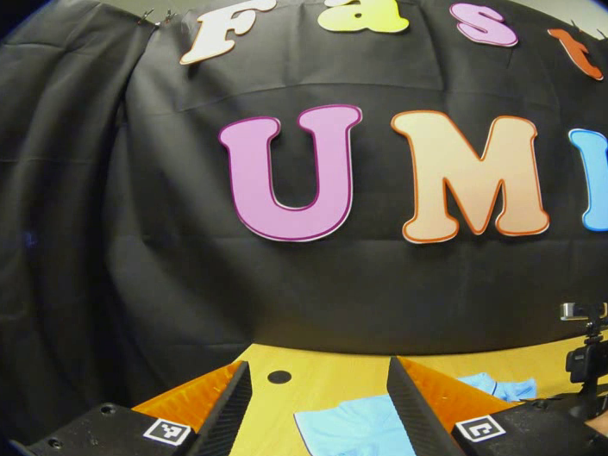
Find the distance between the spot at (231, 115) and the spot at (352, 320). (in cm)
Best guess: 58.7 centimetres.
quick q: the spot at (228, 79) farther from cam than the spot at (325, 448)? Reply YES or NO.
YES
what depth is the spot at (121, 372) at
(in cm)
62.0 centimetres or so.
